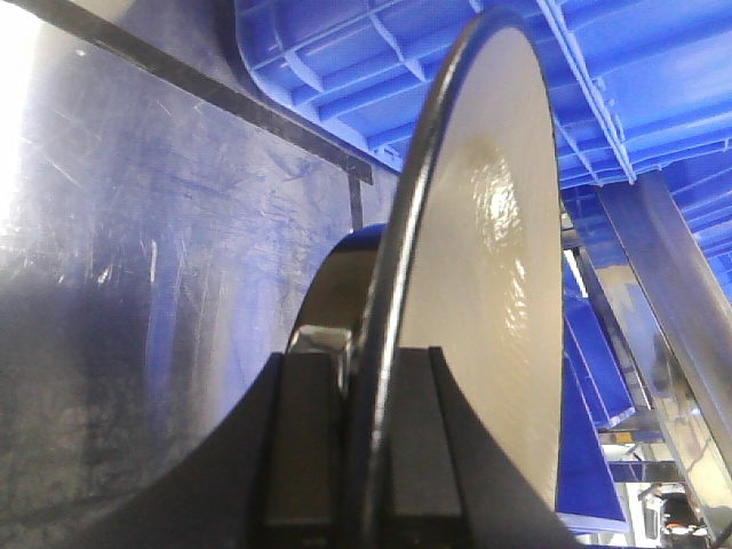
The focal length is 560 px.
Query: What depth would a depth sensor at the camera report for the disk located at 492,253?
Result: 0.210 metres
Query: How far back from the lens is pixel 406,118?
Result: 0.398 metres
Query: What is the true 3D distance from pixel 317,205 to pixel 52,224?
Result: 0.198 metres
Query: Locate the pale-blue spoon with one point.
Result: no pale-blue spoon in this image
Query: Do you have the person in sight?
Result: no
